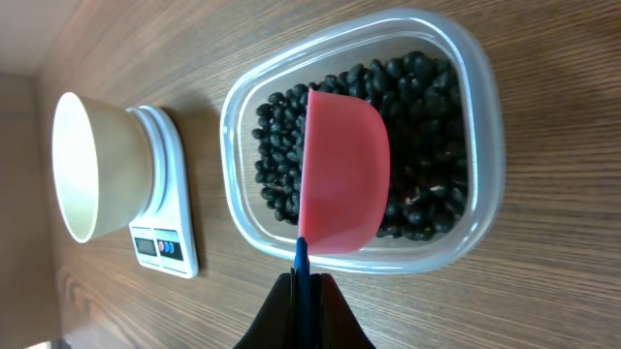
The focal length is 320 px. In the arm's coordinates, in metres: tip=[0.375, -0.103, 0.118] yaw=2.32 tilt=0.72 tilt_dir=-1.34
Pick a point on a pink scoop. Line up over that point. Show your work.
Pink scoop: at (343, 221)
Where the gripper would land: (399, 234)
Error right in the image ~ -0.003 m
Error up in the image ~ 0.016 m
Image right, in the arm's axes = (cos(yaw), sin(yaw)) = (cos(2.32), sin(2.32)) = (-0.681, 0.732)
Image up, in the arm's axes = (-sin(yaw), cos(yaw)) = (-0.732, -0.681)
Move = error right * image right + error up * image up = -0.003 * (-0.681, 0.732) + 0.016 * (-0.732, -0.681) = (-0.010, -0.013) m
Target = tip + move = (0.375, -0.103) + (-0.010, -0.013) = (0.365, -0.116) m
Distance to move = sqrt((-0.010)**2 + (-0.013)**2) = 0.016 m
Lined up already (within 0.02 m)? 0.016 < 0.02, so yes
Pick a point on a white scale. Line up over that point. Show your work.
White scale: at (160, 228)
Where the gripper would land: (399, 234)
Error right in the image ~ -0.332 m
Error up in the image ~ -0.064 m
Image right, in the arm's axes = (cos(yaw), sin(yaw)) = (cos(2.32), sin(2.32)) = (-0.681, 0.732)
Image up, in the arm's axes = (-sin(yaw), cos(yaw)) = (-0.732, -0.681)
Move = error right * image right + error up * image up = -0.332 * (-0.681, 0.732) + (-0.064) * (-0.732, -0.681) = (0.273, -0.199) m
Target = tip + move = (0.375, -0.103) + (0.273, -0.199) = (0.648, -0.302) m
Distance to move = sqrt(0.273**2 + (-0.199)**2) = 0.338 m
Lined up already (within 0.02 m)? 0.338 >= 0.02, so no
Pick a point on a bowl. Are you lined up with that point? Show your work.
Bowl: at (102, 158)
Where the gripper would land: (399, 234)
Error right in the image ~ -0.286 m
Error up in the image ~ 0.029 m
Image right, in the arm's axes = (cos(yaw), sin(yaw)) = (cos(2.32), sin(2.32)) = (-0.681, 0.732)
Image up, in the arm's axes = (-sin(yaw), cos(yaw)) = (-0.732, -0.681)
Move = error right * image right + error up * image up = -0.286 * (-0.681, 0.732) + 0.029 * (-0.732, -0.681) = (0.174, -0.229) m
Target = tip + move = (0.375, -0.103) + (0.174, -0.229) = (0.549, -0.332) m
Distance to move = sqrt(0.174**2 + (-0.229)**2) = 0.288 m
Lined up (within 0.02 m)? 0.288 >= 0.02, so no
